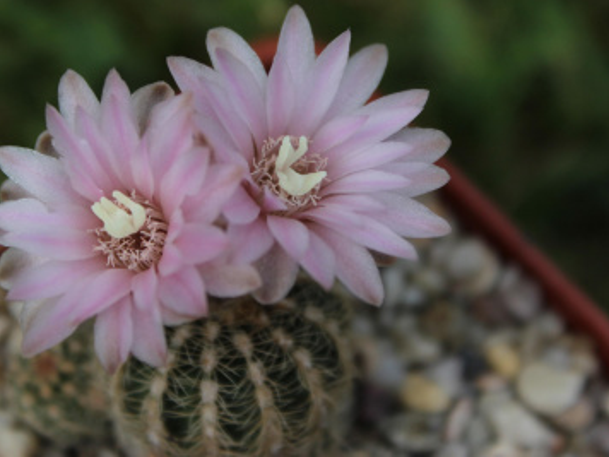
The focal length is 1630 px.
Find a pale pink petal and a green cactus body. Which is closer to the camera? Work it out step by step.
Pale pink petal: pixel (118, 124), depth ≈ 16.3 cm
Green cactus body: pixel (62, 392), depth ≈ 19.2 cm
Compare the depths: 16.3 < 19.2
Closer: pale pink petal
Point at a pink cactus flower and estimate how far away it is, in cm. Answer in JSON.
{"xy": [317, 158], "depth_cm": 17.0}
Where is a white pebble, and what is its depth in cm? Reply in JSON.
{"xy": [549, 387], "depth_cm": 20.8}
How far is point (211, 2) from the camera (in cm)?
26.3
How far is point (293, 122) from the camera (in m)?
0.17
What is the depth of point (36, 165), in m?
0.17
